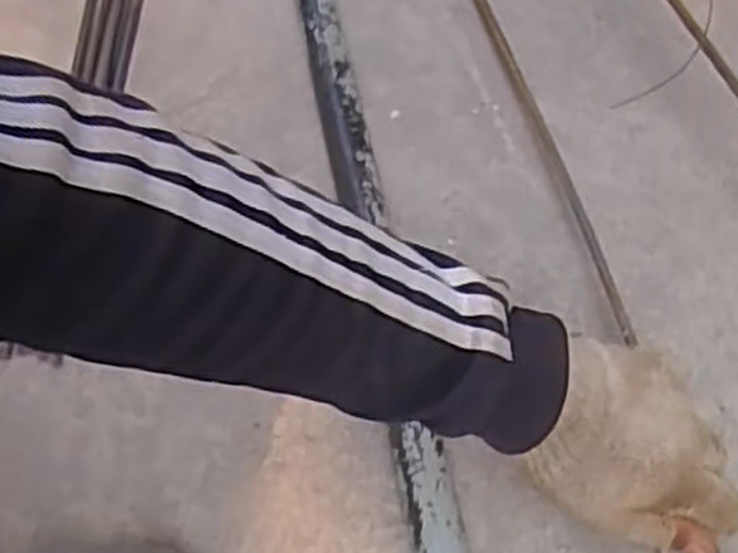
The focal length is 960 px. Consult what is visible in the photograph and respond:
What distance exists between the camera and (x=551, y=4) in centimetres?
78.1

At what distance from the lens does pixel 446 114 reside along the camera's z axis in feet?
2.399

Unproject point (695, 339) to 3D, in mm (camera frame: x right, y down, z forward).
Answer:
(214, 41, 601)

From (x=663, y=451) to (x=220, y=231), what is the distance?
25.7 centimetres

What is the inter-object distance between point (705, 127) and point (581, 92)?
0.098 m

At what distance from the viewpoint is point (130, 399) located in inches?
25.13

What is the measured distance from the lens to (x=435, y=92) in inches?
29.14

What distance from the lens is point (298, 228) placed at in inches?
14.00

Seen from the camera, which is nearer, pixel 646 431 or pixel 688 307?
pixel 646 431

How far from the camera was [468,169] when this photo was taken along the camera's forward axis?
70.5 centimetres

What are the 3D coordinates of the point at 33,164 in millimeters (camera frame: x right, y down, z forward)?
(-89, -31, 285)

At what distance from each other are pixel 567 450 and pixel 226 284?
205 millimetres

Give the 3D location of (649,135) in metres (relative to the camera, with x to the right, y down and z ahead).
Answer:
(0.210, -0.106, 0.694)

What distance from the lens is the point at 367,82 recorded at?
2.489 feet

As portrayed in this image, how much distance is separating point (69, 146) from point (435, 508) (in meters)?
0.317

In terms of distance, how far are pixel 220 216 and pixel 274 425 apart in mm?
306

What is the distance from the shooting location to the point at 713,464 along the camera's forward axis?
488 millimetres

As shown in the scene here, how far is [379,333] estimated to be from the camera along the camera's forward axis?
15.37 inches

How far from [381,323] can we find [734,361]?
0.308 metres
